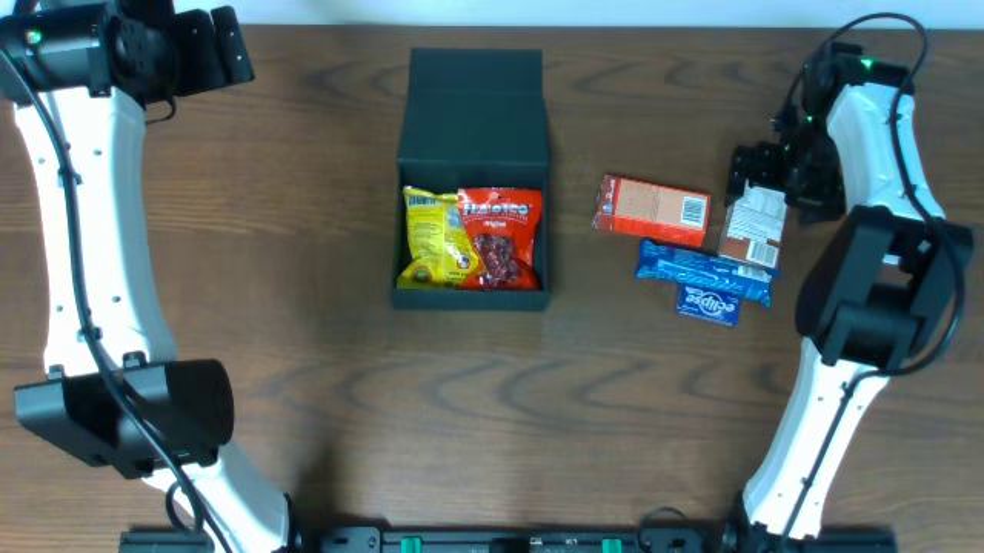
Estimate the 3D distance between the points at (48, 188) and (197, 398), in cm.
16.0
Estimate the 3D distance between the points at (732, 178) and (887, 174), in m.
0.290
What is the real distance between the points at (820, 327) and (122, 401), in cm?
53.7
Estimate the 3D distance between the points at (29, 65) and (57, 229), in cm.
10.6
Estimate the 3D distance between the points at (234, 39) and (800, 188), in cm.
64.0
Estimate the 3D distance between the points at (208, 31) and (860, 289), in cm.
58.9
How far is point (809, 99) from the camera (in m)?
0.717
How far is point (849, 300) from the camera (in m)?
0.570
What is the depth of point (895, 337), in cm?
57.7
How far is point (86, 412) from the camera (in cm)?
47.6
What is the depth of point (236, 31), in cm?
63.0
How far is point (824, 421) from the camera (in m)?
0.620
